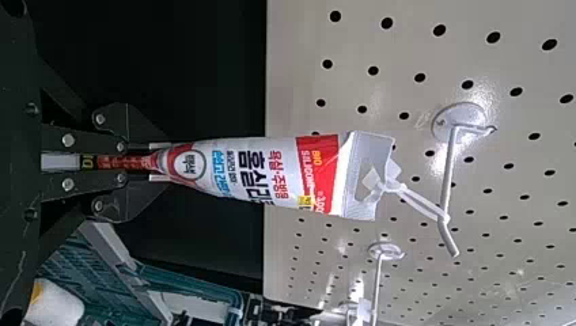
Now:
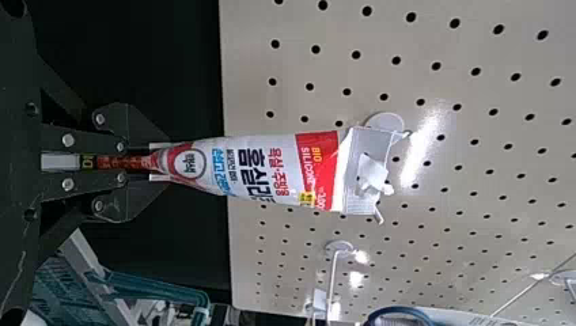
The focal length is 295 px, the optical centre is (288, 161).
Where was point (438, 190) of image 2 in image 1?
[515, 197]
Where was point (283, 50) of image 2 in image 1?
[344, 25]
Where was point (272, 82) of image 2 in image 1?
[326, 64]
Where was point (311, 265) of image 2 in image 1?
[351, 265]
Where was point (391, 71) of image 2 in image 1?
[484, 51]
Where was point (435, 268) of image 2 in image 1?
[493, 278]
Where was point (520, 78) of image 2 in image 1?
out of view
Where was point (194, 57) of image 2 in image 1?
[234, 33]
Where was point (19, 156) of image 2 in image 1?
on the gripper
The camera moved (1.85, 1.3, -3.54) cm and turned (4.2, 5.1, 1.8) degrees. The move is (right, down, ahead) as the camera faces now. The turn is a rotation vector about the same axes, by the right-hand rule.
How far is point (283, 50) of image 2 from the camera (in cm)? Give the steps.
Same point in image 1: (344, 25)
Lens distortion: small
With the camera's turn undone = (344, 25) rotated by (-4.2, -5.1, -1.8) degrees = (312, 51)
Shift in x = 312 - 283 = 29 px
Pixels from centre = 312 - 288 = 24 px
Depth = (focal length · move right - pixels from centre · move ahead) / shift = (295 · 1.85 - 24 · (-3.54)) / 29 = (545.75 - (-84.96)) / 29 = 630.71 / 29 = 21.7 cm
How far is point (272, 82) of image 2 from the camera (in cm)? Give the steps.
Same point in image 1: (326, 64)
Lens distortion: small
With the camera's turn undone = (326, 64) rotated by (-4.2, -5.1, -1.8) degrees = (296, 87)
Shift in x = 296 - 272 = 24 px
Pixels from centre = 296 - 288 = 8 px
Depth = (focal length · move right - pixels from centre · move ahead) / shift = (295 · 1.85 - 8 · (-3.54)) / 24 = (545.75 - (-28.32)) / 24 = 574.07 / 24 = 23.9 cm
